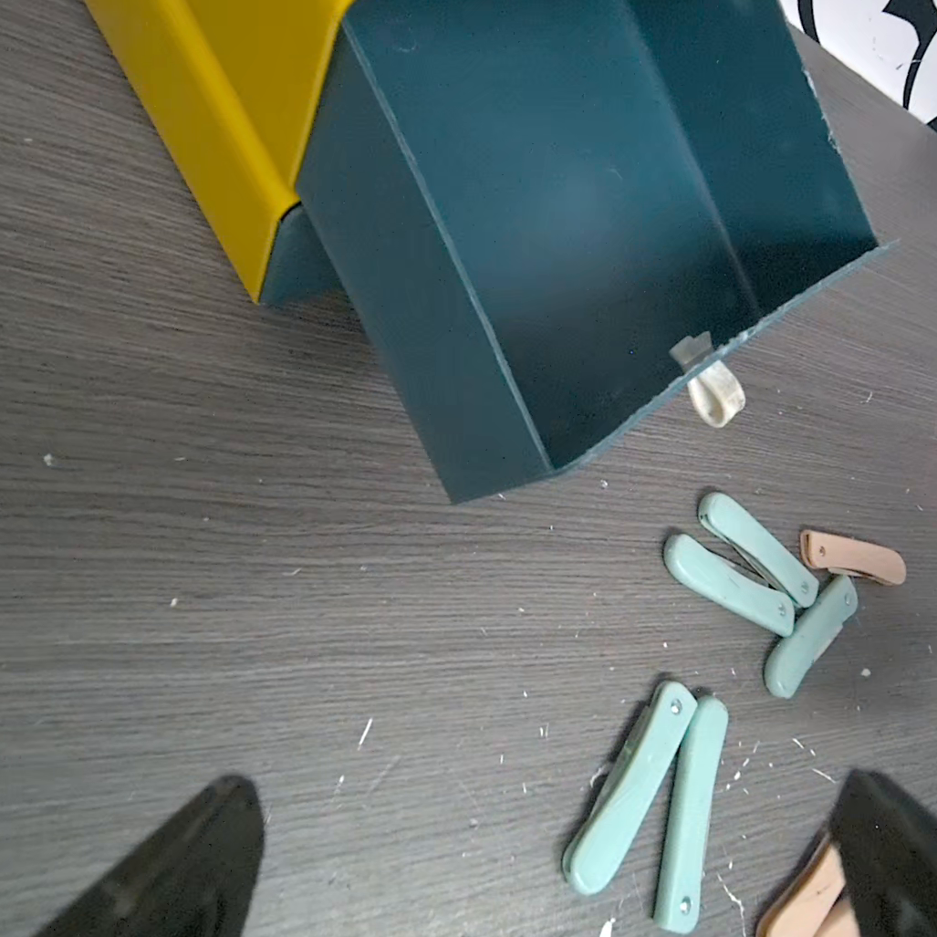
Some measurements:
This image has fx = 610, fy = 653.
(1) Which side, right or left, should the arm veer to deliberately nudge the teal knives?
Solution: right
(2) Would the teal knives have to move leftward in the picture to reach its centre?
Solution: yes
